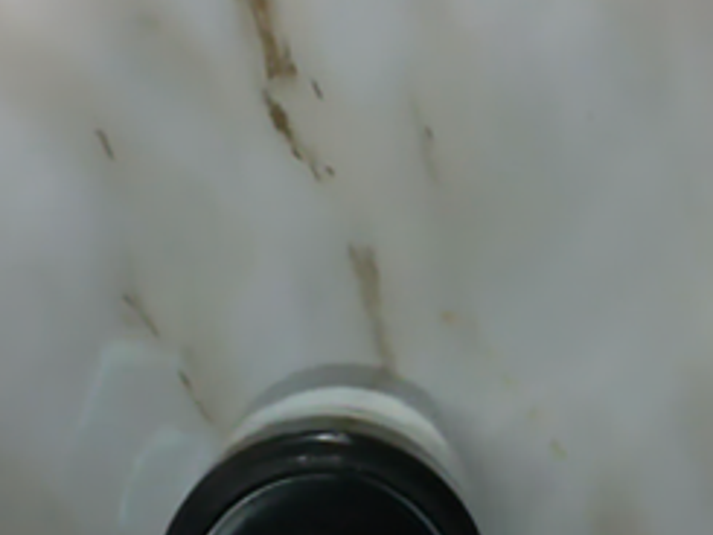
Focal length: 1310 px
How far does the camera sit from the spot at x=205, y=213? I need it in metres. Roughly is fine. 0.35 m.
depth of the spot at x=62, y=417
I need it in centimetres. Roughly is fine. 35 cm.
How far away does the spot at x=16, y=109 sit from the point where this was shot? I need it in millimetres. 345 mm.
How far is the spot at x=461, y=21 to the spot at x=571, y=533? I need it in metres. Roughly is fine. 0.14 m.
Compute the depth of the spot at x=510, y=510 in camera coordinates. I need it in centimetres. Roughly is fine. 35 cm.
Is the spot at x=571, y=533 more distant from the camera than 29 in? Nope.
